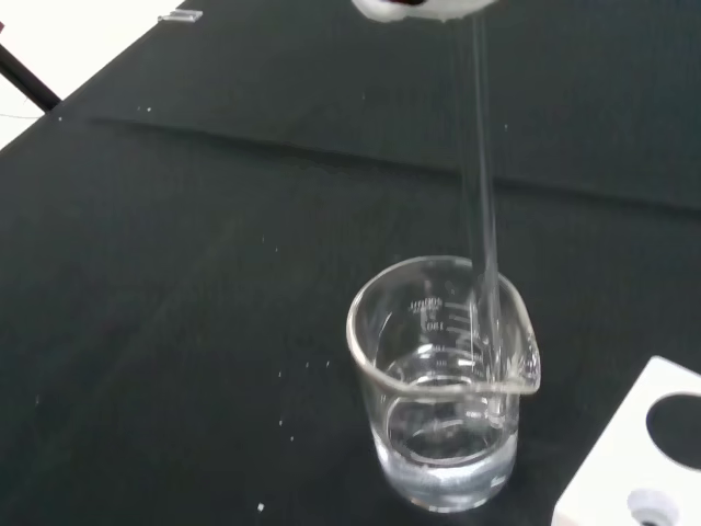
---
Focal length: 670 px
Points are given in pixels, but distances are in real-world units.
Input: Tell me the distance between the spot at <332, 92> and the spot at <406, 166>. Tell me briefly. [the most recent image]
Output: Just about 12 cm.
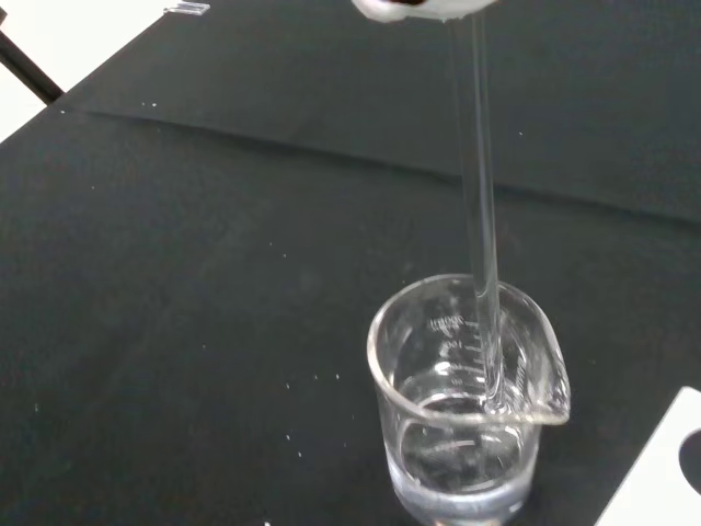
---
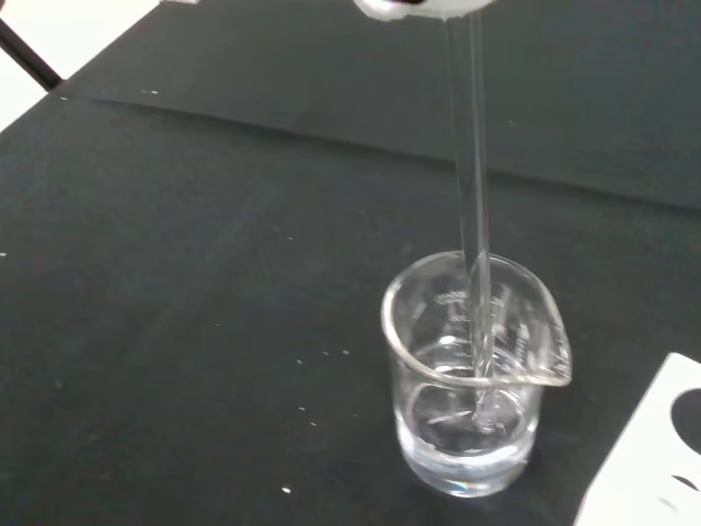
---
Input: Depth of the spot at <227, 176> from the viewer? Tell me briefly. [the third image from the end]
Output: Depth: 49 cm.
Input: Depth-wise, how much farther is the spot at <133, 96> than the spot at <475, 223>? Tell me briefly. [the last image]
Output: Looks like 14 cm.
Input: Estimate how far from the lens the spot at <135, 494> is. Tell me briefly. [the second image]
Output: About 32 cm.
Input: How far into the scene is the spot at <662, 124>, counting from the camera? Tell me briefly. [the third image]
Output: 48 cm.
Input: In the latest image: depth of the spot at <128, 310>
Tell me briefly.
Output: 41 cm.
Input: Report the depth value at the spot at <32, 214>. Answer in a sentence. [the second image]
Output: The depth is 48 cm.
